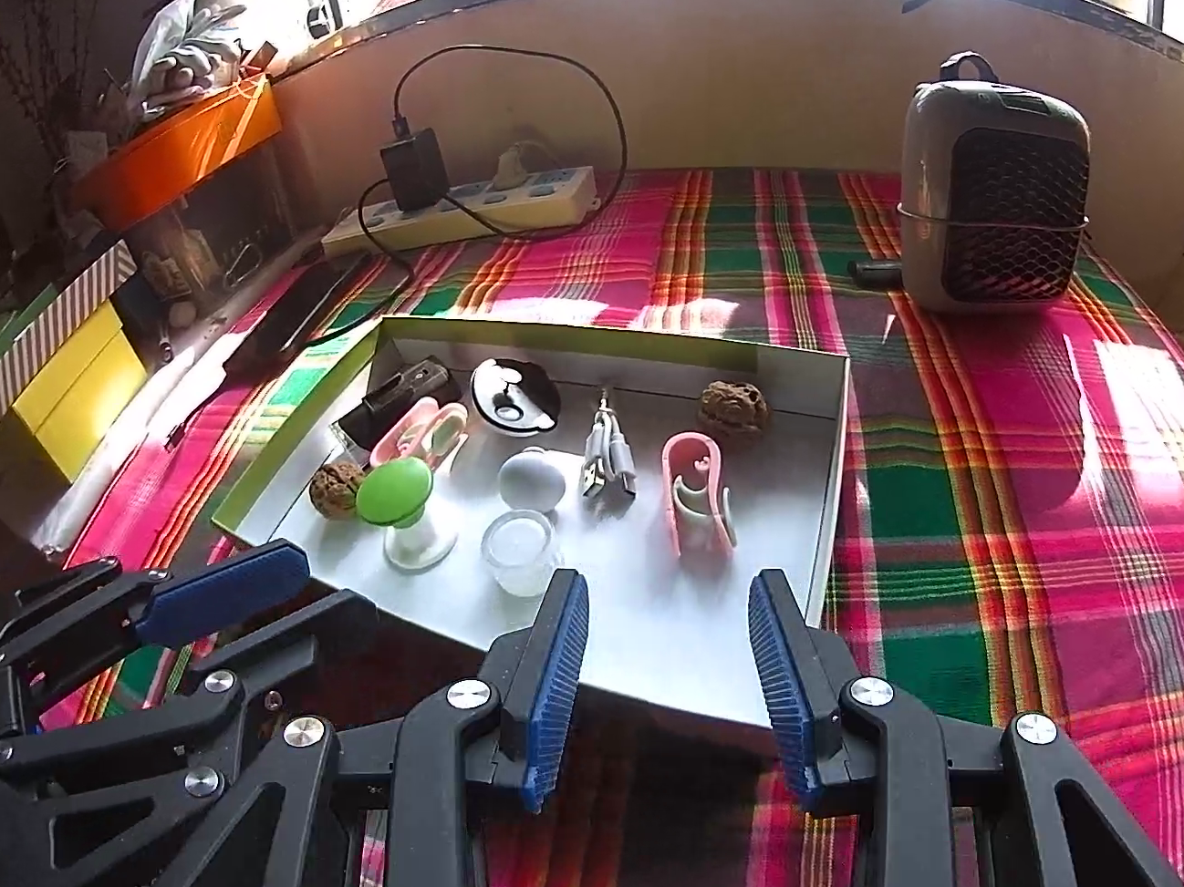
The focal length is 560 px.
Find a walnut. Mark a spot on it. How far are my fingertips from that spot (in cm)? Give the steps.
Where the fingertips would meet: pixel (667, 600), depth: about 12.9 cm
Walnut: pixel (730, 407), depth: about 21.2 cm
Forward = object depth - fingertip depth = 21.2 - 12.9 = 8.3 cm
Right of the fingertips: about 2.4 cm
Down from the fingertips: about -5.1 cm
Total distance = sqrt(forward^2 + right^2 + down^2) = sqrt(8.3^2 + 2.4^2 + (-5.1)^2) = 10.0 cm
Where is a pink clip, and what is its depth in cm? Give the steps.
Pixel: (700, 507)
Edges: (687, 432), (703, 545)
Apparent size = sqrt((703 - 687)^2 + (545 - 432)^2) = 114 px
True size: about 4.4 cm
Distance = focal length * true size / apparent size = 560 * 4.4 / 114 = 21.6 cm
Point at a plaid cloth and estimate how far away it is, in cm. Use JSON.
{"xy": [1064, 535], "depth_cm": 18.5}
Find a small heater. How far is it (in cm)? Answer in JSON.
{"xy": [993, 173], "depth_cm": 22.0}
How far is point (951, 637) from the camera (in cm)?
16.4
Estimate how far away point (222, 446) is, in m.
0.278
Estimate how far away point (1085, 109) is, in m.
0.345
